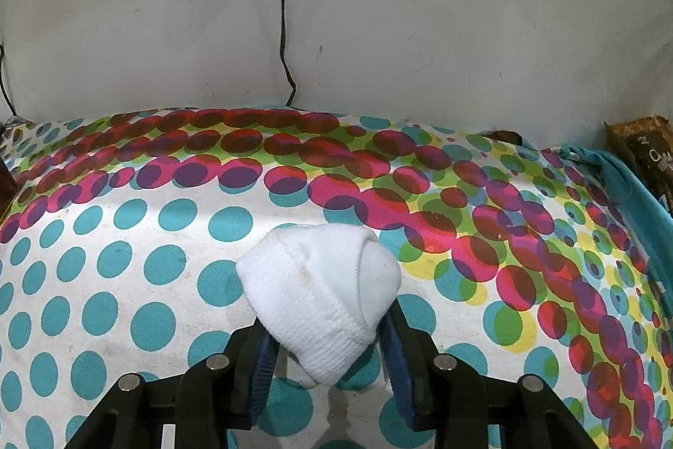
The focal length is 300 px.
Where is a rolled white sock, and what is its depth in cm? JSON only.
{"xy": [319, 287], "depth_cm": 8.7}
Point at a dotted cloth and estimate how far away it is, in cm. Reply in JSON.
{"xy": [85, 287], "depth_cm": 12.2}
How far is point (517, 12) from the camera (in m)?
0.15
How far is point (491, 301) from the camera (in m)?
0.13
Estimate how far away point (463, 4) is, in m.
0.16
